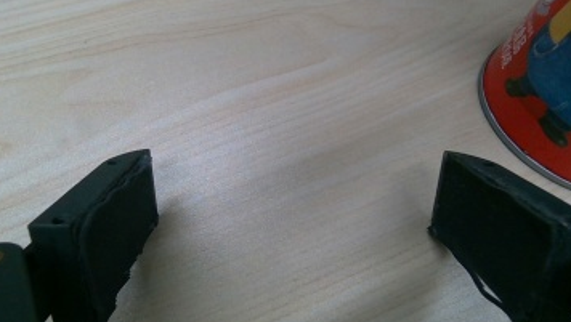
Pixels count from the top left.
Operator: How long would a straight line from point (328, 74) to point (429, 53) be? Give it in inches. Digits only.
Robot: 1.6
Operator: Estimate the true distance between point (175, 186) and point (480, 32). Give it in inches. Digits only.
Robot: 5.2
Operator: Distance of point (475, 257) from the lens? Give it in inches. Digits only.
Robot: 3.1
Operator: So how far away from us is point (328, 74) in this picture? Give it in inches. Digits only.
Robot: 5.1
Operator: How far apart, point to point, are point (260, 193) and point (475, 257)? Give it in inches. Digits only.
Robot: 2.3
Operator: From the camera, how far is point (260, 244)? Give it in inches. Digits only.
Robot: 3.9
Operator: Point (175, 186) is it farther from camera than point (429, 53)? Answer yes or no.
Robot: no
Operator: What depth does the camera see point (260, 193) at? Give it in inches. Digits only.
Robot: 4.2
